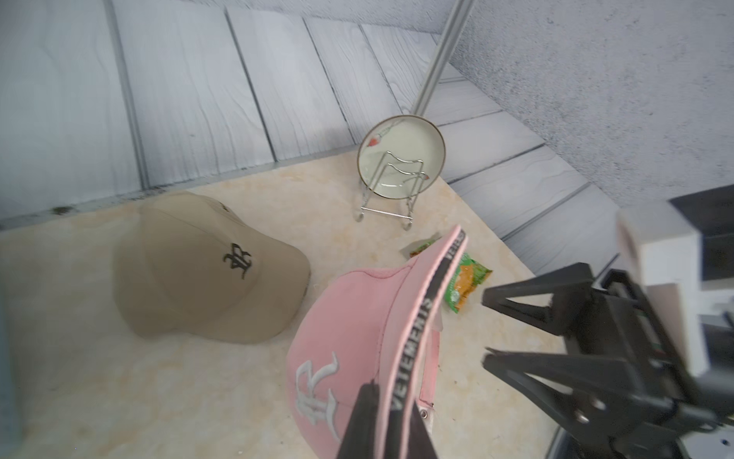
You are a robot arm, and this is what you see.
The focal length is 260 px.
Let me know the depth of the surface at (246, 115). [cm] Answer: 48.6 cm.
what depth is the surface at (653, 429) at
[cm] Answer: 13.1 cm.
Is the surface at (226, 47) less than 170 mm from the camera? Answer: No.
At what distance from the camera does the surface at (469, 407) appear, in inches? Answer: 15.6 in.
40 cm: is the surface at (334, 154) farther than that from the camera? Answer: Yes.
